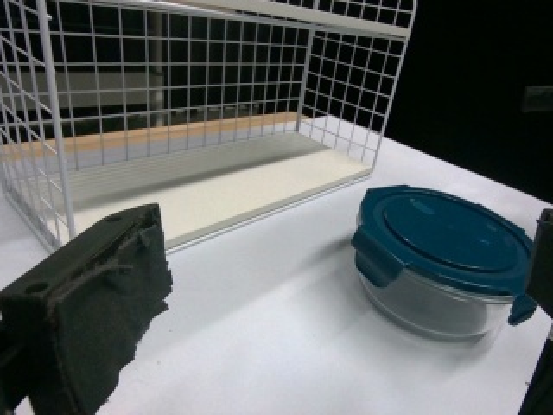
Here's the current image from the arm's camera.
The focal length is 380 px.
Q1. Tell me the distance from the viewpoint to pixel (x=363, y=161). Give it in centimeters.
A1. That's 57.8 cm.

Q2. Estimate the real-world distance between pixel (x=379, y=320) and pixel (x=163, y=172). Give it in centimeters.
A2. Somewhere around 27.7 cm.

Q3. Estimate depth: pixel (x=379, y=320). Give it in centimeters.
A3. Somewhere near 28.8 cm.

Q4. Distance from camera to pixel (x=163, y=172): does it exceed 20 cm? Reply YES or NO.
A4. YES

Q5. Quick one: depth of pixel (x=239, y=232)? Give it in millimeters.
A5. Somewhere near 369 mm.

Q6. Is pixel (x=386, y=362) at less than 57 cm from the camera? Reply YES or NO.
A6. YES

